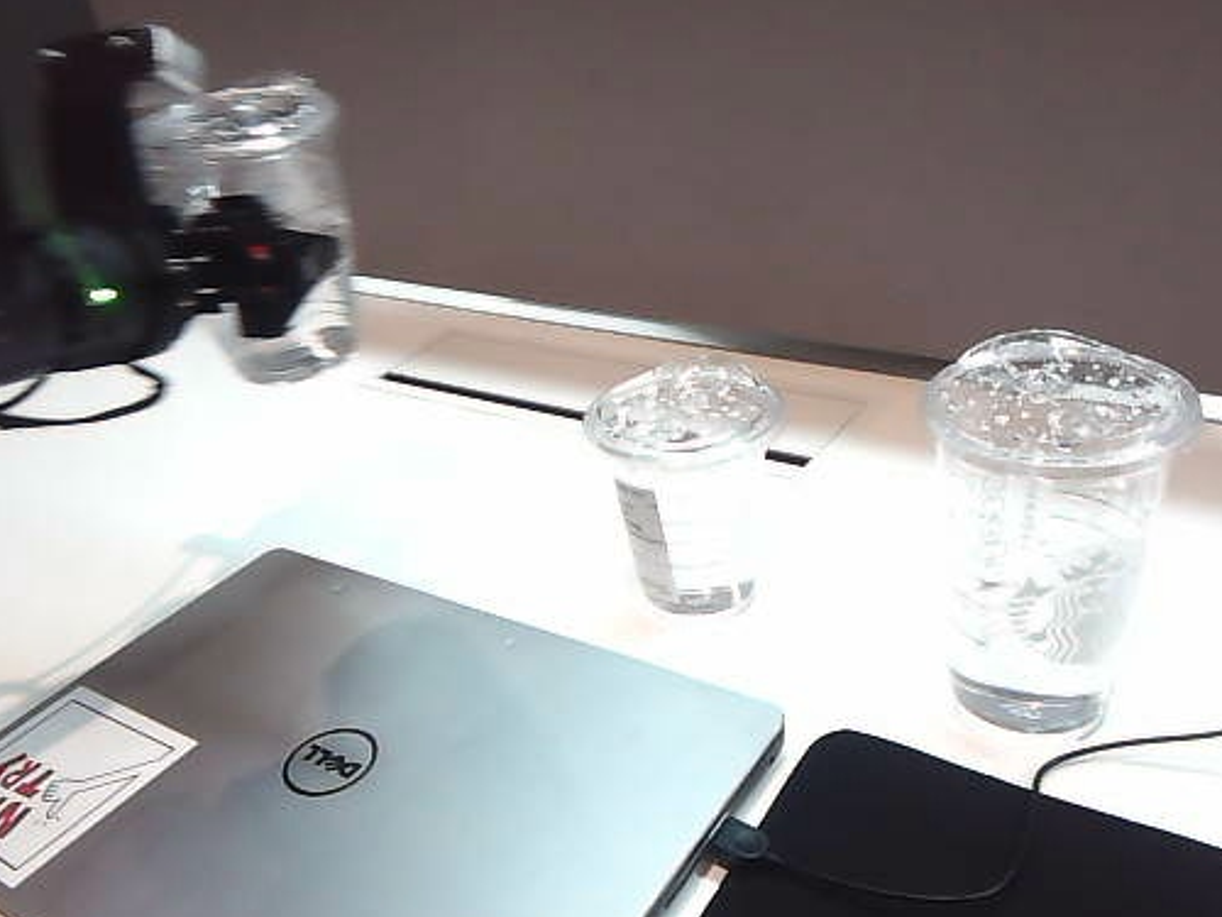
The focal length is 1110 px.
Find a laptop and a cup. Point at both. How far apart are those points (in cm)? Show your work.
Laptop: at (338, 776), depth ≈ 46.7 cm
Cup: at (1057, 424), depth ≈ 39.7 cm
Offset in the image plane ≈ 30.8 cm
Depth offset = 46.7 - 39.7 = 7.0 cm
Straight-line distance = √(offset in the image plane² + depth offset²) = √(30.8² + 7.0²) = 31.6 cm
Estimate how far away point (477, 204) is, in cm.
88.3
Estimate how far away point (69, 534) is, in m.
0.710
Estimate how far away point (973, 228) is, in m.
0.677
